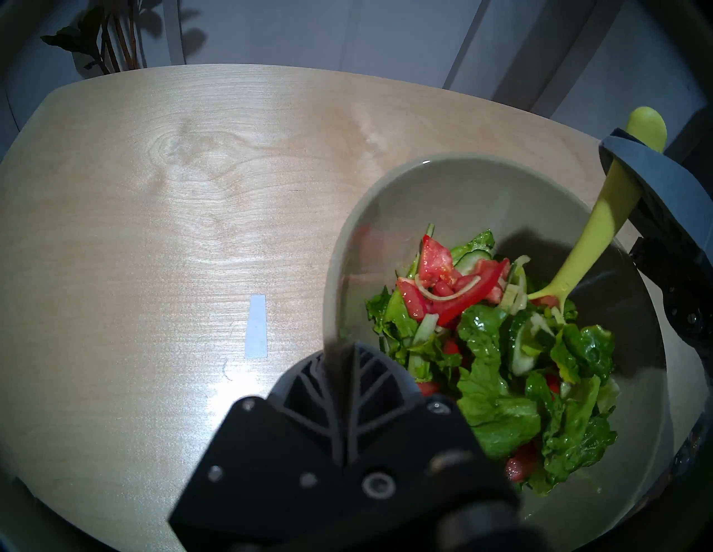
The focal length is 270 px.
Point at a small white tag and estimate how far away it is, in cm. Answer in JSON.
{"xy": [256, 334], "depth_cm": 18.4}
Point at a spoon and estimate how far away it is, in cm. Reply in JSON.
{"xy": [605, 229], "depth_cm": 12.6}
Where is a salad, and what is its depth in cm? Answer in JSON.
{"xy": [451, 317], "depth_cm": 14.8}
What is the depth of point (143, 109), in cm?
26.3
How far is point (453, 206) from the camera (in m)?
0.174
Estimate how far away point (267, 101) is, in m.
0.303
